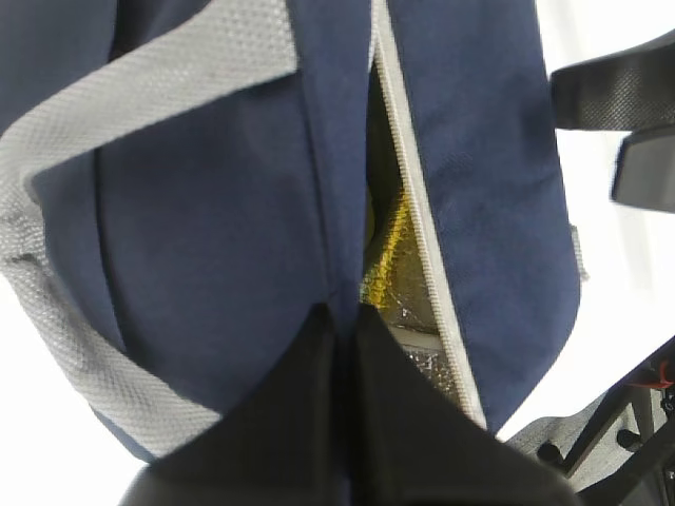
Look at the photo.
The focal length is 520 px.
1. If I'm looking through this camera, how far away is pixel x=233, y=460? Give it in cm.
6.1
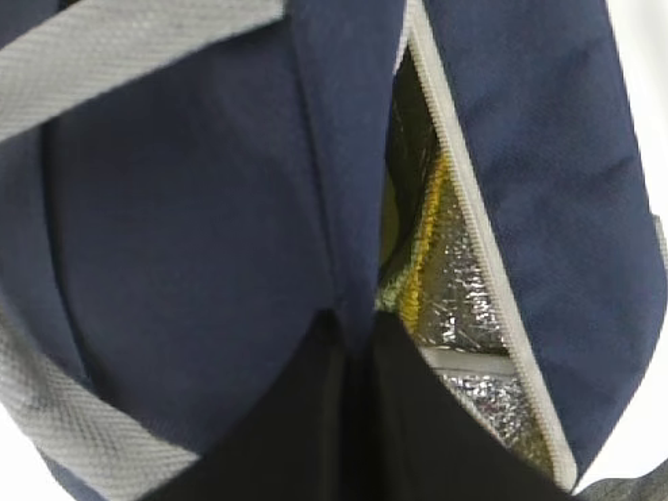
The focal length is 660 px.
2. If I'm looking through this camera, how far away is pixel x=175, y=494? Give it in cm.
6.6
